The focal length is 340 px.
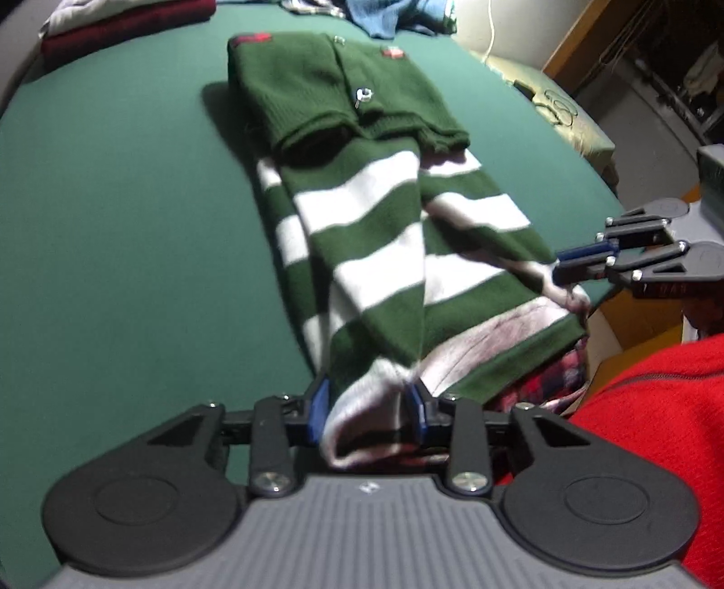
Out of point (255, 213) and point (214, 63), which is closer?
point (255, 213)

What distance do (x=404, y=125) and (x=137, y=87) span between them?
0.915 feet

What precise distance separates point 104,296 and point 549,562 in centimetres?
22.0

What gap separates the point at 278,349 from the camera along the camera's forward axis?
174 millimetres

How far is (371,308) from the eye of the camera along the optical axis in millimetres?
149

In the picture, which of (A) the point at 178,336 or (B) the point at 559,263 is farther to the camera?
(B) the point at 559,263

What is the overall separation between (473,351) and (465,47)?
1.131 metres

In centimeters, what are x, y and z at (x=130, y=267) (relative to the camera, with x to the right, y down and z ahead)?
(-14.5, -2.1, 16.3)

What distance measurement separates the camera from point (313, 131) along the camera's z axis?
0.201 metres

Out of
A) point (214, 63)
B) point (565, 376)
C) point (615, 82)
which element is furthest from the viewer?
point (615, 82)

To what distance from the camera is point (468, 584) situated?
1.32 inches

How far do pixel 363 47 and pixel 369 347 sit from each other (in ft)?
1.052

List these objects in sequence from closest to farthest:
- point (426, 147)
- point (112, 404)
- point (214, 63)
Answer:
point (112, 404) → point (426, 147) → point (214, 63)

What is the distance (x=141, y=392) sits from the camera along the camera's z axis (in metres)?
0.139

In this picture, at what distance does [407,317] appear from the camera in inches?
5.95

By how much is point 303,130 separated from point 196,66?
8.48 inches

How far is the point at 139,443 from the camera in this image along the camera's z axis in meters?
0.060

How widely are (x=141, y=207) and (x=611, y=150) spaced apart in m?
1.410

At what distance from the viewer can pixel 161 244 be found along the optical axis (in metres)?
0.176

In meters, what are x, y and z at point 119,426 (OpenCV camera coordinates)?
(-0.129, 0.063, 0.127)

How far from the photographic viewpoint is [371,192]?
0.644 feet

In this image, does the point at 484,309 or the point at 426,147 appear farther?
the point at 426,147

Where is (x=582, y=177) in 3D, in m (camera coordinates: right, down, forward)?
(0.301, -0.179, 0.393)
